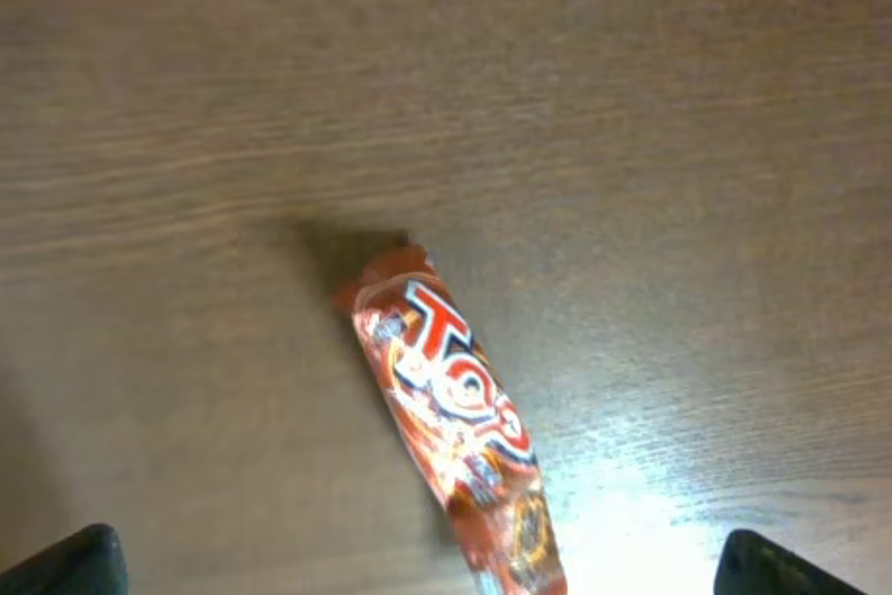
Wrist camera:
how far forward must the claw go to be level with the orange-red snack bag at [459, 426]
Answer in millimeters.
129 millimeters or so.
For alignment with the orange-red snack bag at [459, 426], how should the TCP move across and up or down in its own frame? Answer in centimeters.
You'd move 1.5 centimeters to the right and 6.0 centimeters down.
